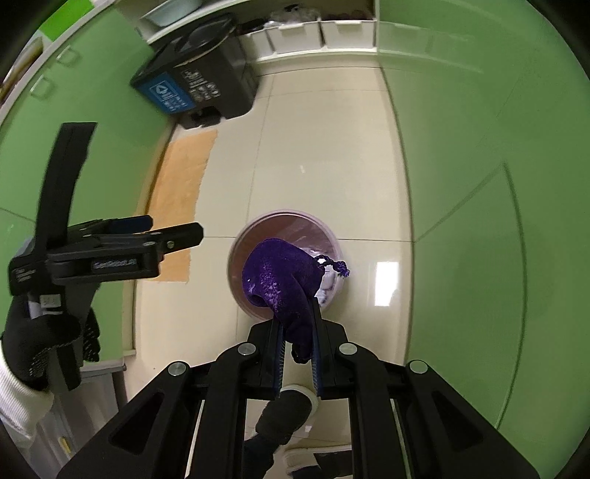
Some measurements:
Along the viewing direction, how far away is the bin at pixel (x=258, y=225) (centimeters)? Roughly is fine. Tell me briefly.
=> 39 cm or so.
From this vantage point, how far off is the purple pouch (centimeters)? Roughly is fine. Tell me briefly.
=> Around 11 cm.
